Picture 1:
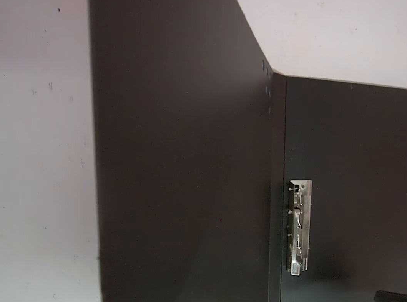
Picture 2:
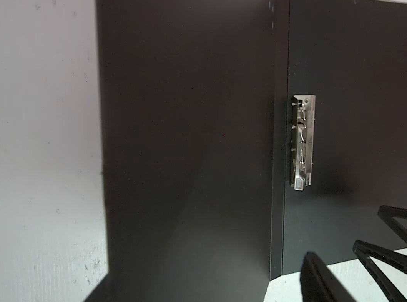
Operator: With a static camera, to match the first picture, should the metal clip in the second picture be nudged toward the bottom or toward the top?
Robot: toward the bottom
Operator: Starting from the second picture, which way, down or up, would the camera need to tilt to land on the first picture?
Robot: up
